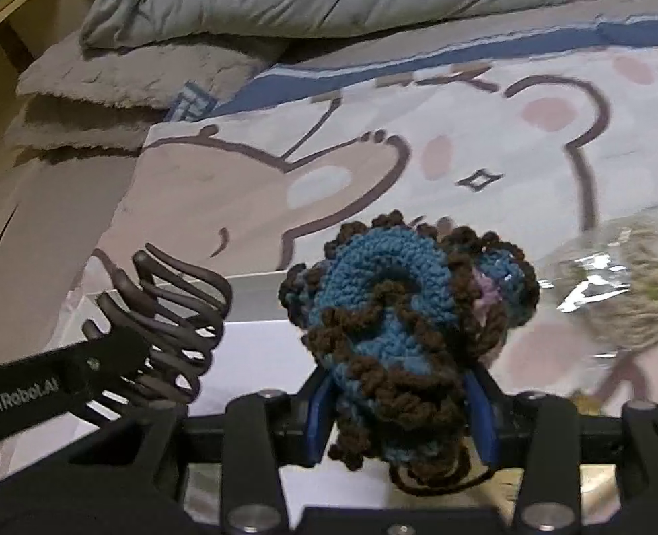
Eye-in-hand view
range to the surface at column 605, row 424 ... 0.081 m
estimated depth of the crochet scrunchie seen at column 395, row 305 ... 0.130 m
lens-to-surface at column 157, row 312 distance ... 0.237 m
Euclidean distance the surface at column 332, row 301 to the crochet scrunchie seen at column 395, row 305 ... 0.018 m
